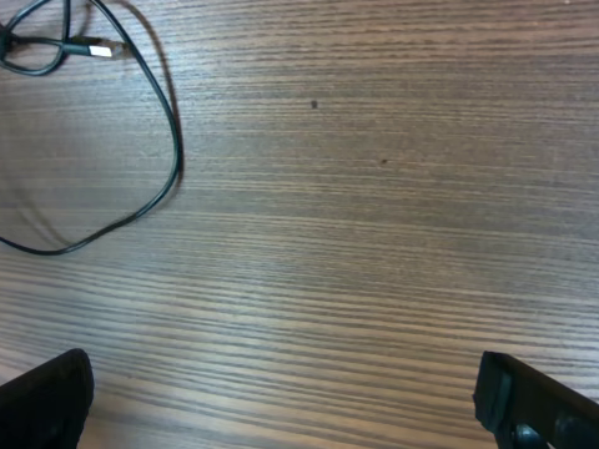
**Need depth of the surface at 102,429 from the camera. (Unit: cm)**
Roughly 33.9 centimeters from the viewpoint.

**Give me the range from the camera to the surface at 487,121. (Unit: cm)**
I'd estimate 19.1 centimeters.

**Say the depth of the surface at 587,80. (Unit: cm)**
Roughly 17.7 centimeters from the viewpoint.

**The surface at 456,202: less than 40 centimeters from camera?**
yes

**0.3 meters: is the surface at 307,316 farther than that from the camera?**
no

